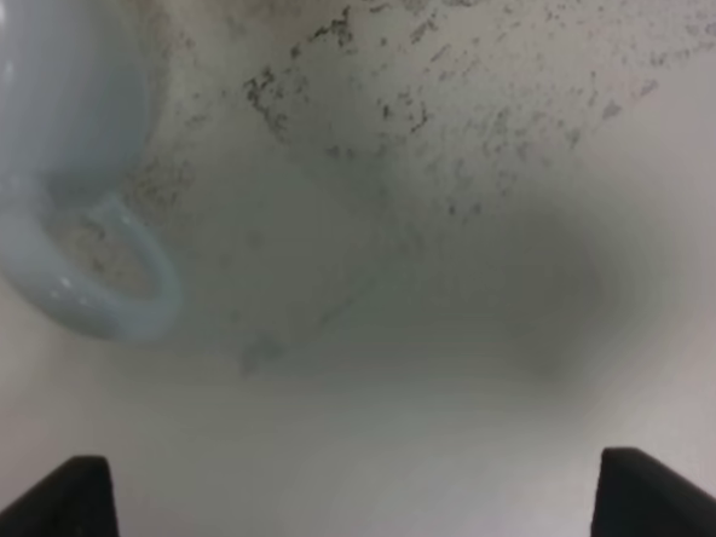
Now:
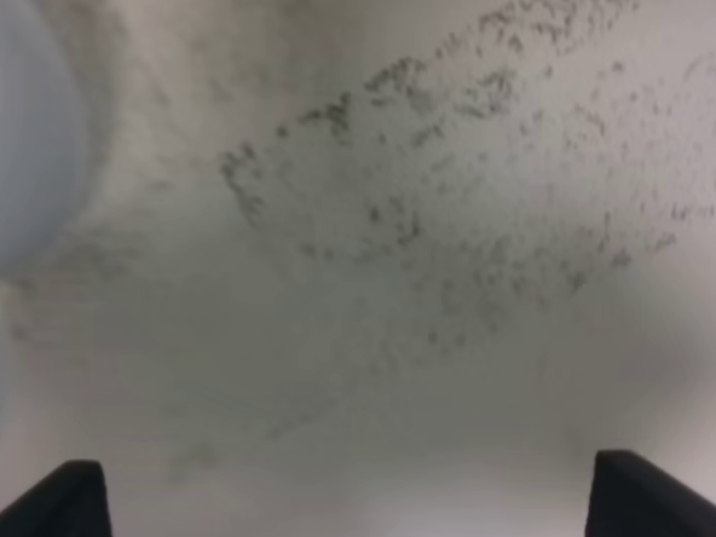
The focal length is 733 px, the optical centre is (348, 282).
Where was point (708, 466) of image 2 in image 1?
out of view
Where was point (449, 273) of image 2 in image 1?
[460, 151]
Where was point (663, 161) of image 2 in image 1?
[636, 15]
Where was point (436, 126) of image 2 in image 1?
[429, 21]
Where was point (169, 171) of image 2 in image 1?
[205, 104]
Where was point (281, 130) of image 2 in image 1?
[294, 50]
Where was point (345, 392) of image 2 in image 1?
[384, 271]
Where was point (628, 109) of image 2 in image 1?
out of view
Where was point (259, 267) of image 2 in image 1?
[294, 175]
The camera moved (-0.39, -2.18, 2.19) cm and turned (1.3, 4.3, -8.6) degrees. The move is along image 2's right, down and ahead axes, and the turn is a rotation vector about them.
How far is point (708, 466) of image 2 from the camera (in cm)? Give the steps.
In image 1: out of view, so can't triangulate
Depth by eye ≈ 15.0 cm
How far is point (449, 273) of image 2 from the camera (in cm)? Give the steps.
In image 1: (460, 151)
Lens distortion: small
Corrected for the turn = (460, 151) rotated by (-1.3, -4.3, 8.6) degrees = (421, 183)
Parallax in y = 183 - 273 = -90 px
Pixels from centre = 183 - 282 = -99 px
Depth = (focal length × move down - pixels from centre × move ahead) / parallax = (733 × (-2.18) - (-99) × 2.19) / (-90) = (-1597.94 - (-216.81)) / (-90) = -1381.13 / (-90) = 15.3 cm
